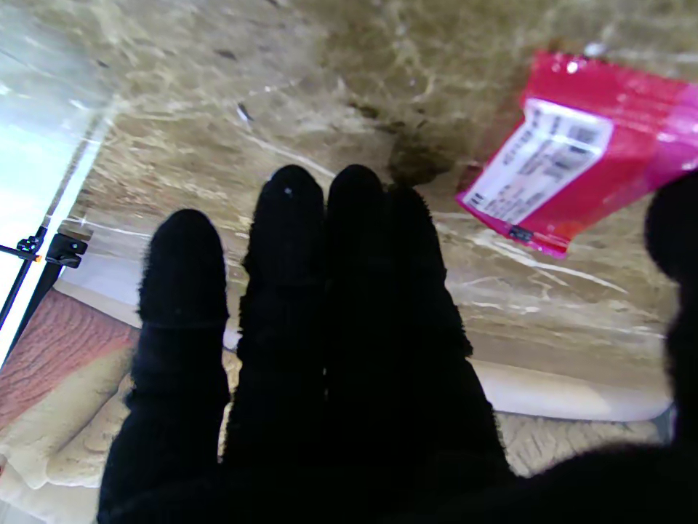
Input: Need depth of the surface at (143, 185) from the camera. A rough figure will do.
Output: About 20 centimetres
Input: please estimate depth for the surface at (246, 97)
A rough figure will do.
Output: About 10 centimetres
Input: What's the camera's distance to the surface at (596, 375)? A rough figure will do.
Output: About 38 centimetres
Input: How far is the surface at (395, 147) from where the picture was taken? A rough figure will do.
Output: About 11 centimetres
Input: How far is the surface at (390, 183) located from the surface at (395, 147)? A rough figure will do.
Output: About 2 centimetres
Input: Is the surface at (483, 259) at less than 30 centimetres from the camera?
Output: Yes
